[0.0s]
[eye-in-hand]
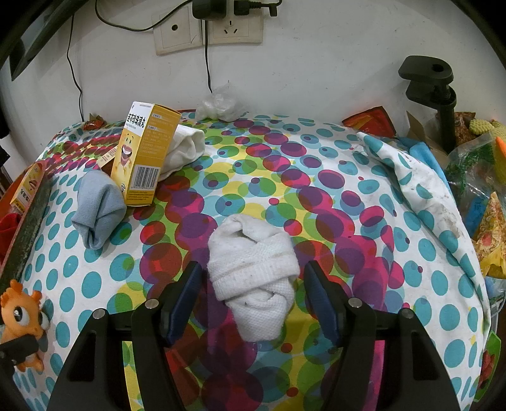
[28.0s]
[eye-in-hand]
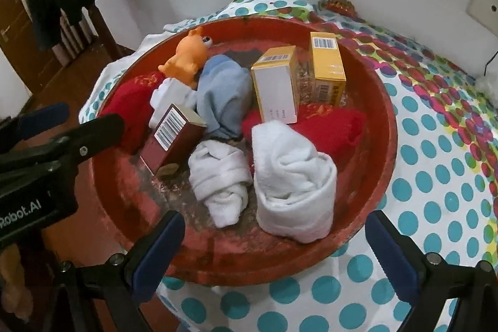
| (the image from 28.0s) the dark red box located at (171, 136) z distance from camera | 16.5 cm |
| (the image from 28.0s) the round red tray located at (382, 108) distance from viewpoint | 19.2 cm |
